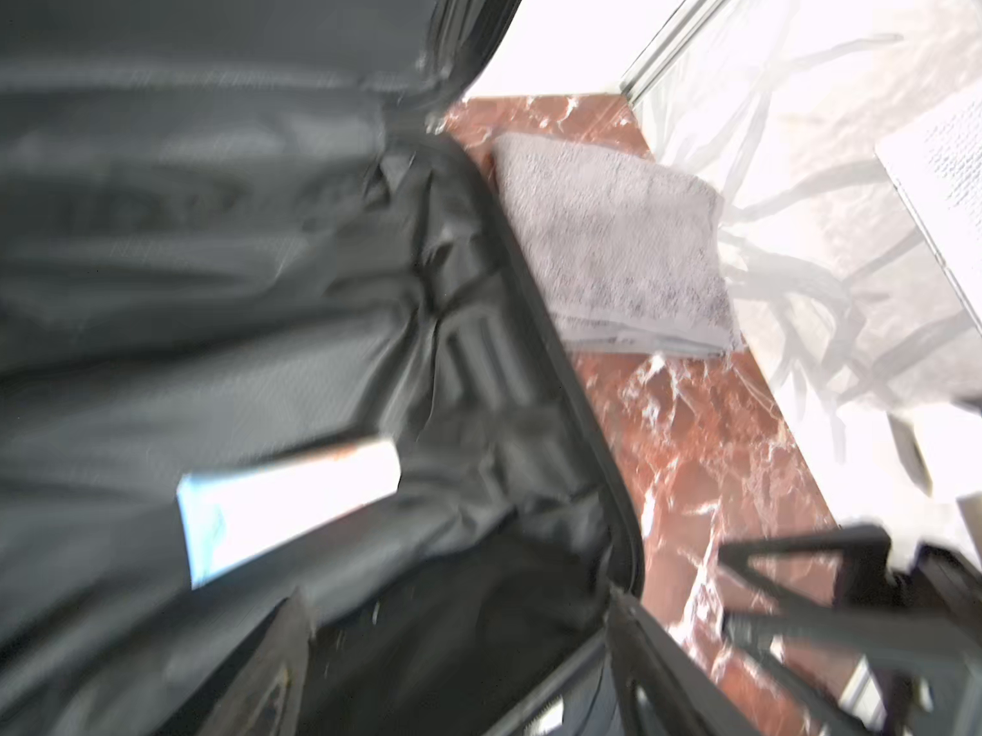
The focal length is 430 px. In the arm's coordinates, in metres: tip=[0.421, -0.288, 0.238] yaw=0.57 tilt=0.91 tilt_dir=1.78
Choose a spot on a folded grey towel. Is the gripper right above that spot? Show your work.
Folded grey towel: at (612, 250)
Spot straight below the gripper: (319, 579)
Error right in the image ≈ 0.265 m
Error up in the image ≈ 0.285 m
Image right, in the arm's axes = (cos(yaw), sin(yaw)) = (cos(0.57), sin(0.57)) = (0.842, 0.540)
Image up, in the arm's axes = (-sin(yaw), cos(yaw)) = (-0.540, 0.842)
Move = error right × image right + error up × image up = 0.265 × (0.842, 0.540) + 0.285 × (-0.540, 0.842) = (0.069, 0.383) m
Goal = tip + move = (0.421, -0.288) + (0.069, 0.383) = (0.490, 0.095) m
Distance to move = √(0.069² + 0.383²) = 0.389 m
Lined up (within 0.02 m)? 0.389 ≥ 0.02, so no
